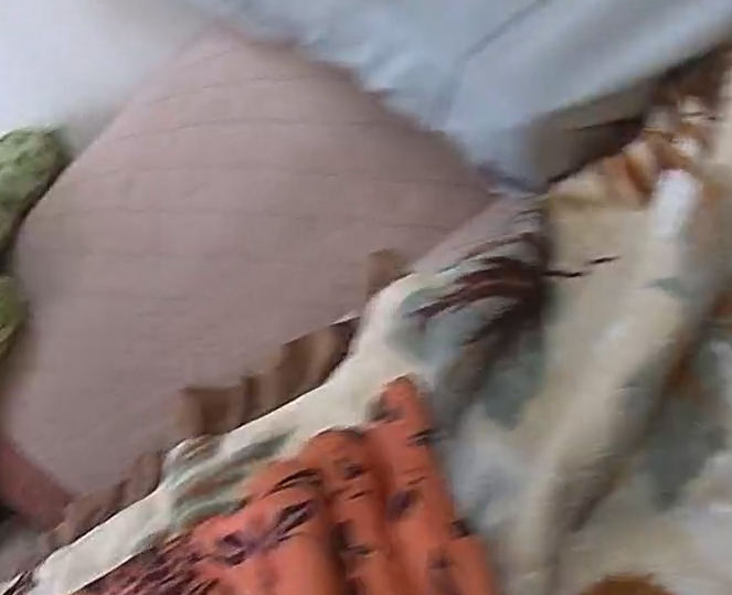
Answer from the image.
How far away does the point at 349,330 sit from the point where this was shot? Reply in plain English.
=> Seen from the camera, the point at 349,330 lies at a depth of 399mm.
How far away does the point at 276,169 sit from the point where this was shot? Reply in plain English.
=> Seen from the camera, the point at 276,169 lies at a depth of 468mm.
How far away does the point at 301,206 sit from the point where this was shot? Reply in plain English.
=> Seen from the camera, the point at 301,206 lies at a depth of 471mm.
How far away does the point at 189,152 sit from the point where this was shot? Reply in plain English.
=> Seen from the camera, the point at 189,152 lies at a depth of 485mm.
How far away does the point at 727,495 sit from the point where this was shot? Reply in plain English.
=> Seen from the camera, the point at 727,495 lies at a depth of 191mm.
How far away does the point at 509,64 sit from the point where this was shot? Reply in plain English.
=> Seen from the camera, the point at 509,64 lies at a depth of 312mm.
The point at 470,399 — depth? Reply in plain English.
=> The range from the camera to the point at 470,399 is 283mm.
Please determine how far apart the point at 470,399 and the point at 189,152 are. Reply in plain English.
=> The real-world distance between the point at 470,399 and the point at 189,152 is approximately 304mm.
